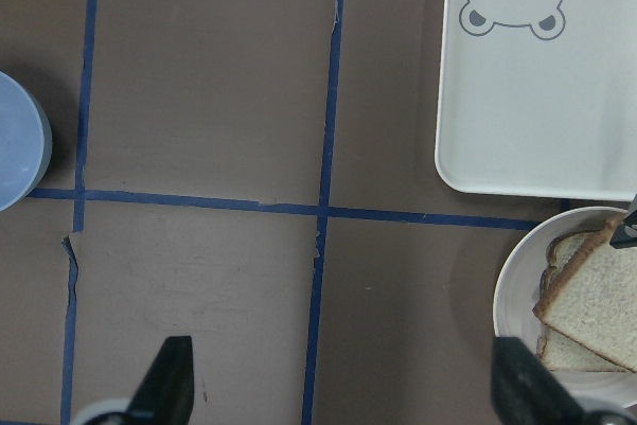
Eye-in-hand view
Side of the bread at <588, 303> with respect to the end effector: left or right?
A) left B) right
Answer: B) right
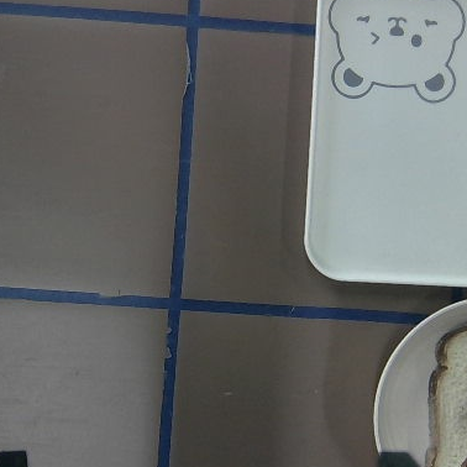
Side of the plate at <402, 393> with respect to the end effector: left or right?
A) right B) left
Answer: A) right
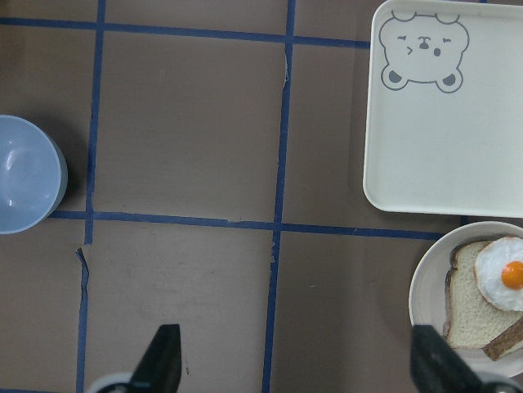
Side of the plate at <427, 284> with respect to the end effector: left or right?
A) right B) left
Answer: A) right
